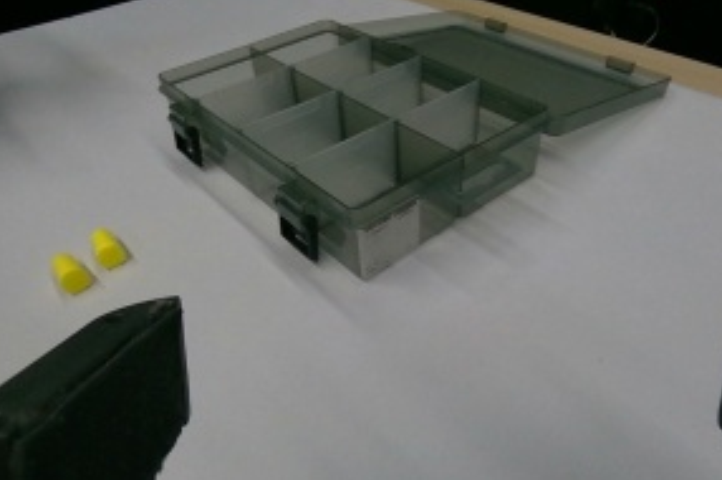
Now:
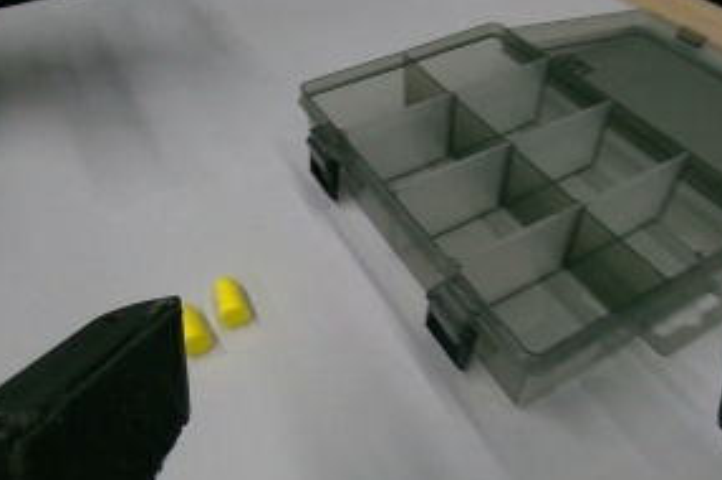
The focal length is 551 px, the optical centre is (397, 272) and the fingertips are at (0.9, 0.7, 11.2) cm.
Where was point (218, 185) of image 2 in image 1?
[92, 171]
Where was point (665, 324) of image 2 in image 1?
[462, 185]
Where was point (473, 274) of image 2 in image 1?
[306, 170]
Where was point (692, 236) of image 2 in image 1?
[486, 135]
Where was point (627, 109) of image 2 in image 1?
[433, 60]
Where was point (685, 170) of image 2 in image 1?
[481, 95]
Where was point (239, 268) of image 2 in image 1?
[113, 224]
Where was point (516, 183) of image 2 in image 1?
[351, 123]
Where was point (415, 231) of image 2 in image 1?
[258, 153]
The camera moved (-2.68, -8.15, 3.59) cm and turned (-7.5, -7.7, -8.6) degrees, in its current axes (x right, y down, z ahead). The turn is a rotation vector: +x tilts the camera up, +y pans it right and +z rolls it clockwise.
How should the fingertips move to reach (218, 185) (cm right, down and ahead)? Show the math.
Match in image 1: (92, 171)
Lens distortion: small
With the camera's turn undone = (92, 171) rotated by (7.5, 7.7, 8.6) degrees = (196, 64)
Disparity in y = 64 - 185 = -121 px
Pixels from centre = 64 - 272 = -208 px
Depth = (focal length * move down - pixels from centre * move ahead) / disparity = (551 * (-8.15) - (-208) * 3.59) / (-121) = (-4490.65 - (-746.72)) / (-121) = -3743.93 / (-121) = 30.9 cm
Right of the camera = (x - centre x) * depth / focal length = (218 - 397) * 30.9 / 551 = -10.0 cm
Down from the camera = (y - centre y) * depth / focal length = (185 - 272) * 30.9 / 551 = -4.9 cm
Offset = (right, down, depth) - fingertips = (-10.0, -4.9, 30.9) - (0.9, 0.7, 11.2) = (-10.9, -5.6, 19.7) cm
Would the fingertips close on that exact spot? no
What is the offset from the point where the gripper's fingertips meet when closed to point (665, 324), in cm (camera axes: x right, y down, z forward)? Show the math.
Match in image 1: (462, 185)
Lens distortion: small
With the camera's turn undone = (462, 185) rotated by (7.5, 7.7, 8.6) degrees = (560, 123)
Disparity in y = 123 - 324 = -201 px
Pixels from centre = 123 - 272 = -149 px
Depth = (focal length * move down - pixels from centre * move ahead) / disparity = (551 * (-8.15) - (-149) * 3.59) / (-201) = (-4490.65 - (-534.91)) / (-201) = -3955.74 / (-201) = 19.7 cm
Right of the camera = (x - centre x) * depth / focal length = (665 - 397) * 19.7 / 551 = 9.6 cm
Down from the camera = (y - centre y) * depth / focal length = (324 - 272) * 19.7 / 551 = 1.9 cm
Offset = (right, down, depth) - fingertips = (9.6, 1.9, 19.7) - (0.9, 0.7, 11.2) = (8.7, 1.2, 8.5) cm
Would the fingertips close on that exact spot? no
